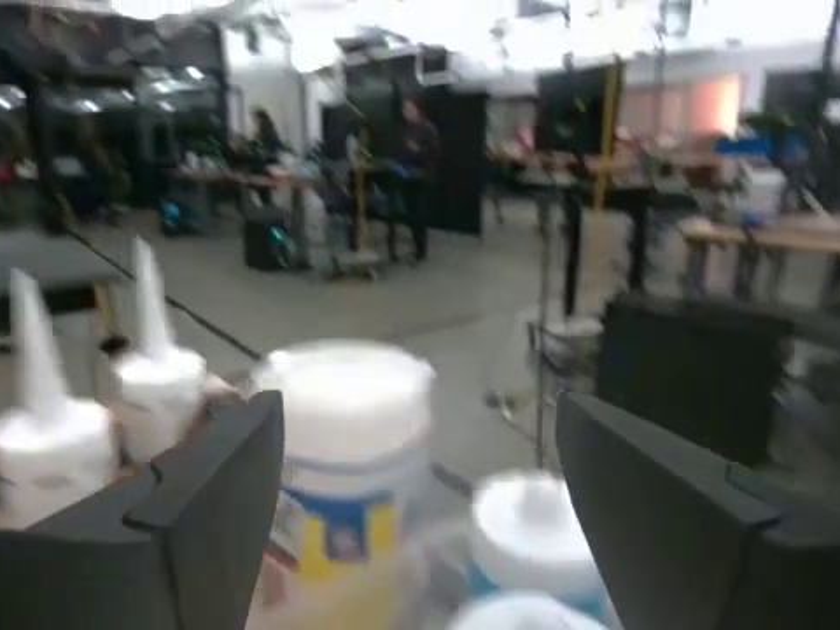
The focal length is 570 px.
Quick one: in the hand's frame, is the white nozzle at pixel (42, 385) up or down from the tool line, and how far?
Move 64 mm down.
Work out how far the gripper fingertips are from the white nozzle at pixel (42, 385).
I estimate 218 mm.
